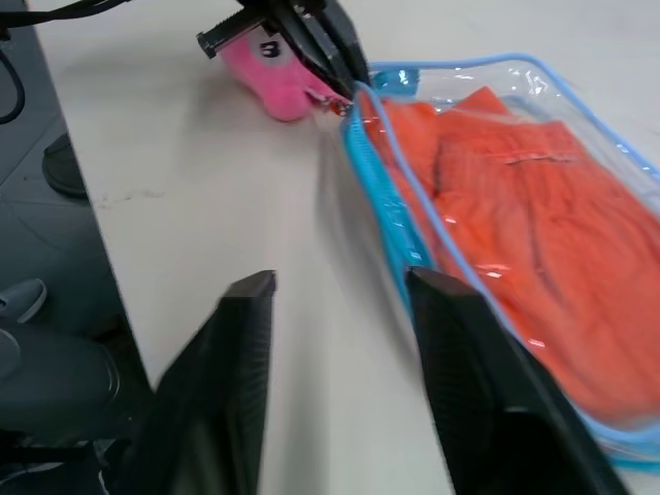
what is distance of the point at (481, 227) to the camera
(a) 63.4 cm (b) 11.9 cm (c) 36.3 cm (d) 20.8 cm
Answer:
(d) 20.8 cm
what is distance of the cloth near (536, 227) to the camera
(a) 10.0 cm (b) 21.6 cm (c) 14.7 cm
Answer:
(b) 21.6 cm
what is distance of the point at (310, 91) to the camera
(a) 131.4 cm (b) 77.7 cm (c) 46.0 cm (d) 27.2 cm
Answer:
(d) 27.2 cm
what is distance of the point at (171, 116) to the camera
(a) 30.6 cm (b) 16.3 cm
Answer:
(a) 30.6 cm
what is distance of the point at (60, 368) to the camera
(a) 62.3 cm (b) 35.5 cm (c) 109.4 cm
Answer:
(b) 35.5 cm
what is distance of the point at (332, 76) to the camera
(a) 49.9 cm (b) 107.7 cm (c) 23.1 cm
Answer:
(c) 23.1 cm
